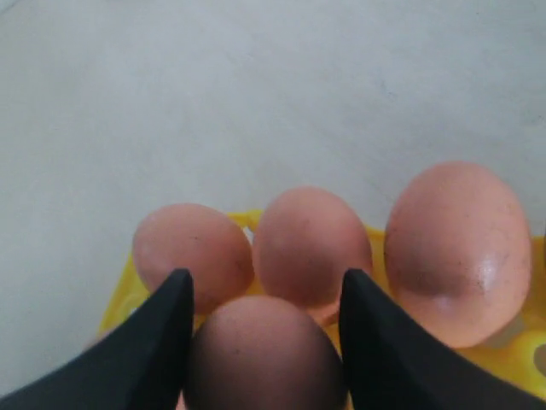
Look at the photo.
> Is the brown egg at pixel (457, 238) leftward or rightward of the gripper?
Right.
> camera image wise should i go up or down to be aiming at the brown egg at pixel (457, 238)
Up.
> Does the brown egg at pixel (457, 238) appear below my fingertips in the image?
No.
